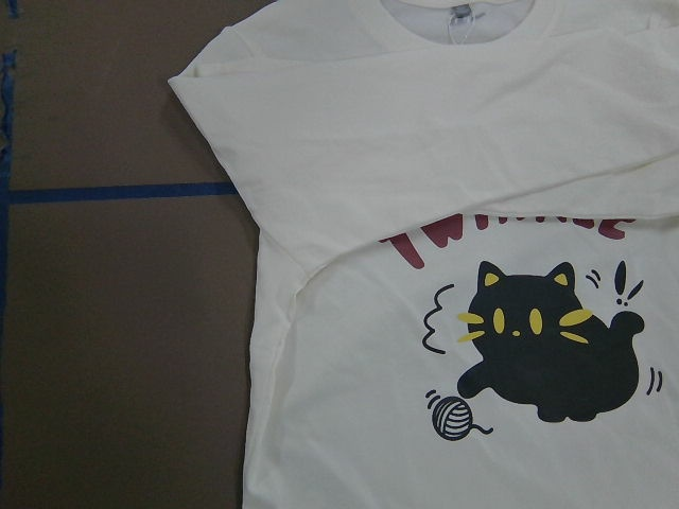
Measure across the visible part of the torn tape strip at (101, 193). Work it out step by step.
Actual size: about 16.0 cm
Edges: (8, 197), (234, 188)
Size in the image = sqrt((234 - 8)^2 + (197 - 188)^2) = 226 px
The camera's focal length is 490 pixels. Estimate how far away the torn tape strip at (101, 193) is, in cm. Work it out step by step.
Depth = focal length * actual size / size in the image = 490 * 16.0 / 226 = 34.7 cm
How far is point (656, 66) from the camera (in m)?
0.44
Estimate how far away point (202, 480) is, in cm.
33.5
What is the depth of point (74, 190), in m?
0.36
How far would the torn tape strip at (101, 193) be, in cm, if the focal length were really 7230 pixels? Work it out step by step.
Depth = focal length * actual size / size in the image = 7230 * 16.0 / 226 = 511.9 cm
